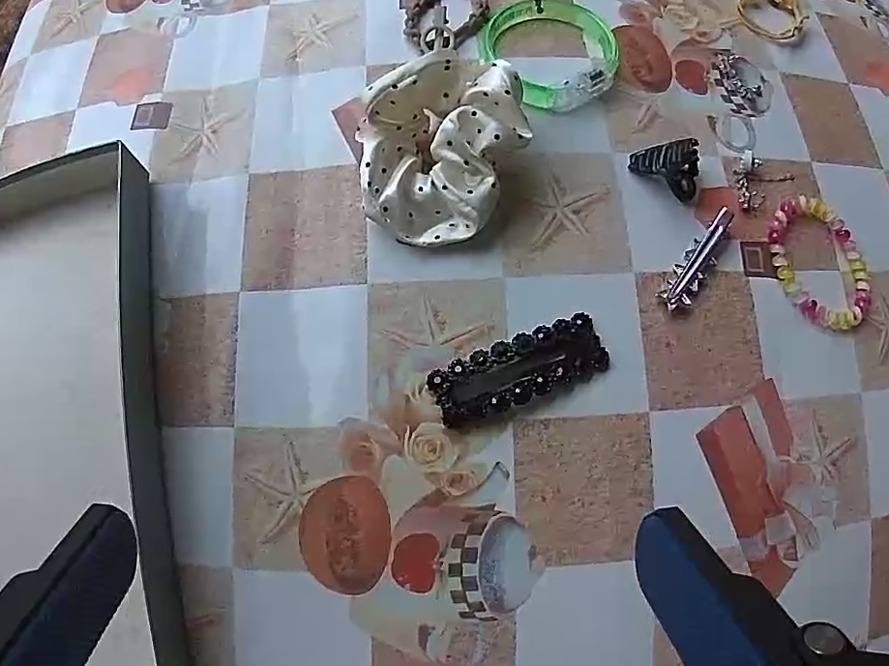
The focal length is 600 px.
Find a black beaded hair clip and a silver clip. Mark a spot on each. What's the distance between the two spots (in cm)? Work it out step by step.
Black beaded hair clip: pixel (561, 352), depth ≈ 26.4 cm
Silver clip: pixel (685, 282), depth ≈ 26.0 cm
Gap across the image ≈ 7.2 cm
Depth gap = 26.4 - 26.0 = 0.4 cm
Distance = √(gap across the image² + depth gap²) = √(7.2² + 0.4²) = 7.2 cm
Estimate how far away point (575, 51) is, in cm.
30.9
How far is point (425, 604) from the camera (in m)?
0.247
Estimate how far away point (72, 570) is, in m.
0.083
